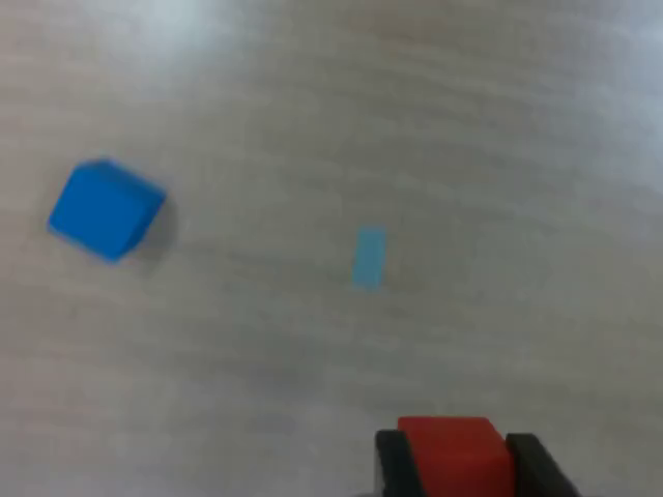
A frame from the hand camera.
Planning a pinch grasp on the blue cube at (107, 207): how wide is it?
A) 0.03 metres
B) 0.02 metres
A

Depth to the blue cube at (107, 207), please.
A) 0.12 metres
B) 0.21 metres
B

